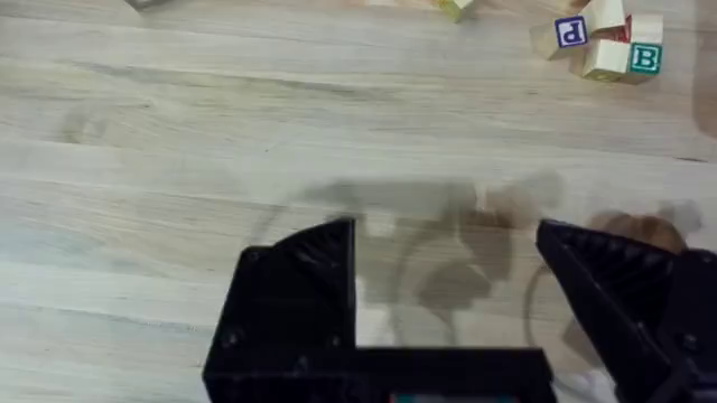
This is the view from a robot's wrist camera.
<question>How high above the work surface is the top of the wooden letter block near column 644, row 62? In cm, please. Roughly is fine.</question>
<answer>Its top is 3 cm up.</answer>
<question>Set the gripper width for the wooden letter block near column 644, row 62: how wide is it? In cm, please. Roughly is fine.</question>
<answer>Approximately 3 cm.</answer>
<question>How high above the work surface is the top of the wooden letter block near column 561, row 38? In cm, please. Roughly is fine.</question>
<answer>Its top is 3 cm up.</answer>
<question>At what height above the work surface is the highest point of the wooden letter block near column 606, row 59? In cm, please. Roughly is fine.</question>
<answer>Its top is 3 cm up.</answer>
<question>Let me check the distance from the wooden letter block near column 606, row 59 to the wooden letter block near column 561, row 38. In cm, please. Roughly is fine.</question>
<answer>approx 5 cm</answer>
